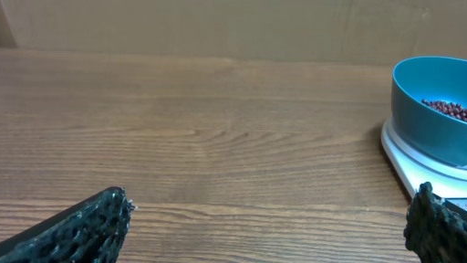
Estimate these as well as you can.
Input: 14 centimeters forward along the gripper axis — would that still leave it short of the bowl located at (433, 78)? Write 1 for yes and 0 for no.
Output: 1
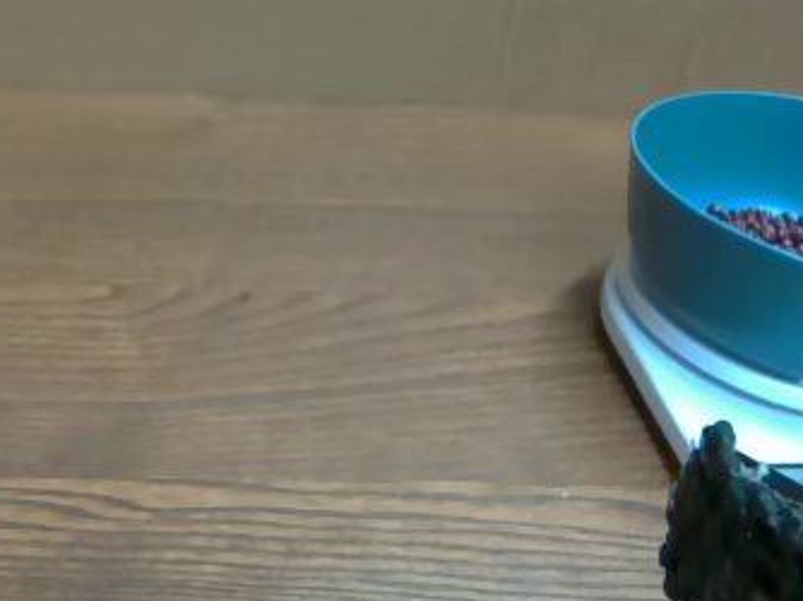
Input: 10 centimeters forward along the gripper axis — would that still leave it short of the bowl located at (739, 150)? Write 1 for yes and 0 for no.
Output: 1
